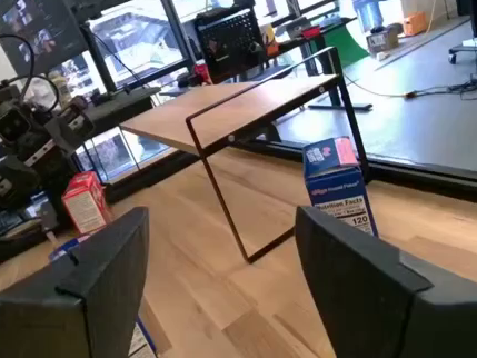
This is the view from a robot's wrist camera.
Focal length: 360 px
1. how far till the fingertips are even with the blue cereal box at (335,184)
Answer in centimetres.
The blue cereal box at (335,184): 15.2cm.
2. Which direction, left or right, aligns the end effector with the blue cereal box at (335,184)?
Pretty sure it's right.
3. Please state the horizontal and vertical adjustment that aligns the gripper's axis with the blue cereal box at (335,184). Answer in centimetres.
The gripper should go 9.6cm right and 5.8cm down.
